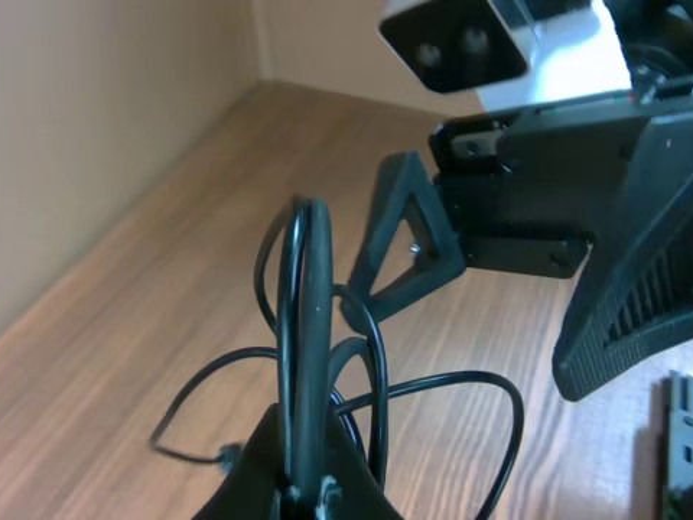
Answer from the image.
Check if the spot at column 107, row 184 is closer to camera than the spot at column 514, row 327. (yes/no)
no

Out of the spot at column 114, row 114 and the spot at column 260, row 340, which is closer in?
the spot at column 260, row 340

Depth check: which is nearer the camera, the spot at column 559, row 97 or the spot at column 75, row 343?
the spot at column 559, row 97

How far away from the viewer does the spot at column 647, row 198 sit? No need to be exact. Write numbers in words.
one hundred thirty-three millimetres

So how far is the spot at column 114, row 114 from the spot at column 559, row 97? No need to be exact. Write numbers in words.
six hundred forty-nine millimetres

